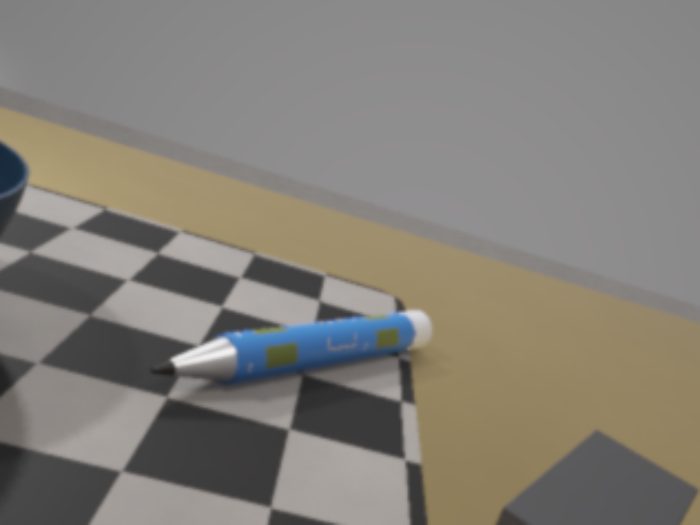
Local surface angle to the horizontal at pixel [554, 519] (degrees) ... 0
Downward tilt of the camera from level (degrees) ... 17
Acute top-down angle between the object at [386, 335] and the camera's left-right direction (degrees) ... 45
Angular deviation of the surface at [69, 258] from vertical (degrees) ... 90
